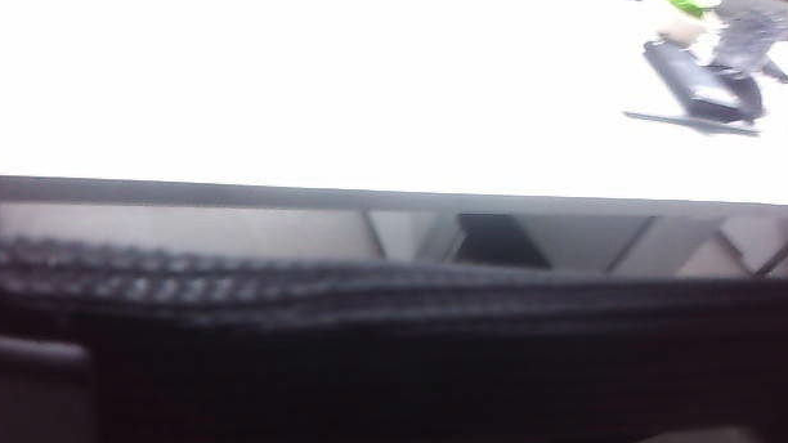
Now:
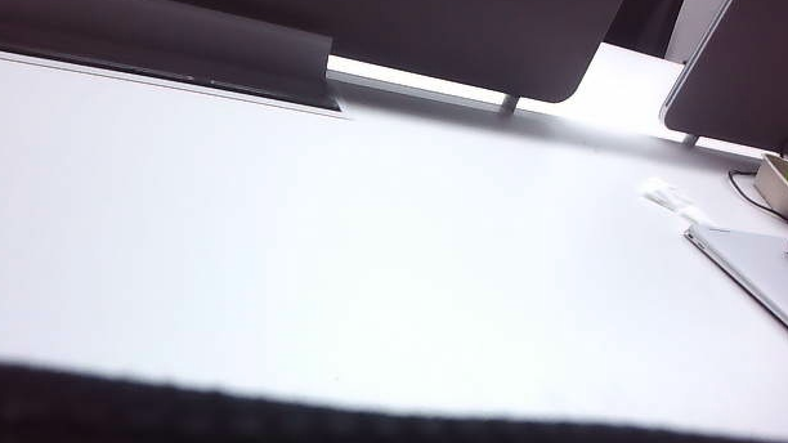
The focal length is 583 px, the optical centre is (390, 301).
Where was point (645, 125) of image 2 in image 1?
out of view
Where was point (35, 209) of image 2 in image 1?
out of view
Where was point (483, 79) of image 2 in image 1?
out of view
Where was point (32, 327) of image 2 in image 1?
out of view
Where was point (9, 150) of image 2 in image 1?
out of view
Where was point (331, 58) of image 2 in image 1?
out of view
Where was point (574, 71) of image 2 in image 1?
out of view
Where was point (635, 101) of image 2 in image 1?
out of view
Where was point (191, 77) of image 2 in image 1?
out of view
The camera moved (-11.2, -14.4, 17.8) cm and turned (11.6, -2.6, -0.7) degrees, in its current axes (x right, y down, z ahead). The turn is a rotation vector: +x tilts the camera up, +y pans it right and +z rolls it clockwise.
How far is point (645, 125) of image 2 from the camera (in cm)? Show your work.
Match in image 1: out of view, so can't triangulate
Depth ≈ 114.7 cm
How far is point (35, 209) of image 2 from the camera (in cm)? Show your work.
Match in image 1: out of view, so can't triangulate
Depth ≈ 40.8 cm
